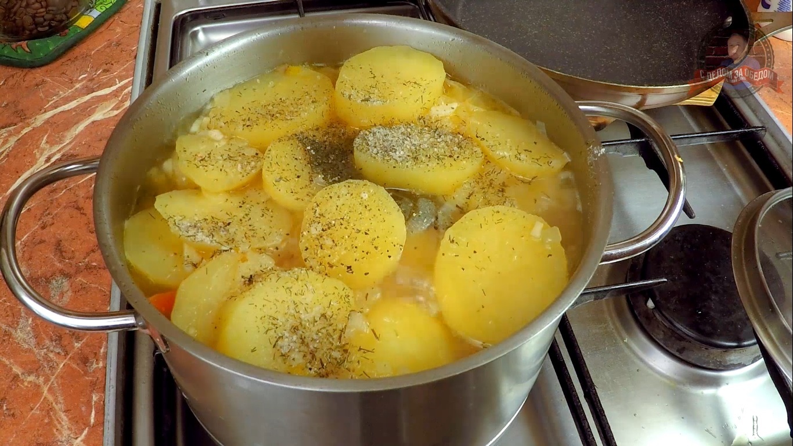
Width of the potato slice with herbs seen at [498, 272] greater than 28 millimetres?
Yes.
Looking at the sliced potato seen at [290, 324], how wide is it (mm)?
58 millimetres
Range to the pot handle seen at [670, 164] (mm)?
Around 369 millimetres.
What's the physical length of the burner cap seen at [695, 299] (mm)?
About 79 millimetres, I think.
